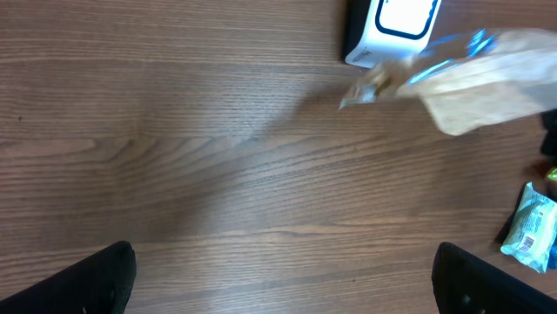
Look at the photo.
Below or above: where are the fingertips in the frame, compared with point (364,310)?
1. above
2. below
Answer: 1. above
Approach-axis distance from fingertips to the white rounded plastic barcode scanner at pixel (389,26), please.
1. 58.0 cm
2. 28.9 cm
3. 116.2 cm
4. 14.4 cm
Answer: 2. 28.9 cm
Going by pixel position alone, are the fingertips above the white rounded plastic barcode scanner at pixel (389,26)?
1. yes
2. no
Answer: 2. no
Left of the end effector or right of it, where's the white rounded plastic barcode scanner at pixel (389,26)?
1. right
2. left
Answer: 1. right
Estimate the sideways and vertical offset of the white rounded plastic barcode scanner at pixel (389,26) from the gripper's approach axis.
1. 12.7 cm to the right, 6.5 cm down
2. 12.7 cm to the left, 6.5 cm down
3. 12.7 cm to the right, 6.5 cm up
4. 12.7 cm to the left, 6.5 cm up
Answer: 3. 12.7 cm to the right, 6.5 cm up
